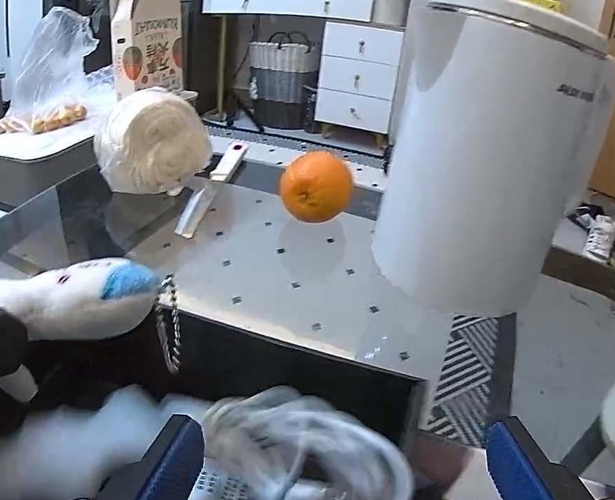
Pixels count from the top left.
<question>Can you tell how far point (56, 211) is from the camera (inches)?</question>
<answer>15.5</answer>
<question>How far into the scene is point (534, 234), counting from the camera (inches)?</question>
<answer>10.8</answer>
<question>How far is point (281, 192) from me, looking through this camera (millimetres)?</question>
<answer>375</answer>
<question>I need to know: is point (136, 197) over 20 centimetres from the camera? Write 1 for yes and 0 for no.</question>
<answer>1</answer>
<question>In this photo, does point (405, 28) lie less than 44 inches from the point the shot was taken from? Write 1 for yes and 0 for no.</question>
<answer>0</answer>
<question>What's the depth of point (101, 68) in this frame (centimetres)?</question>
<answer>114.2</answer>
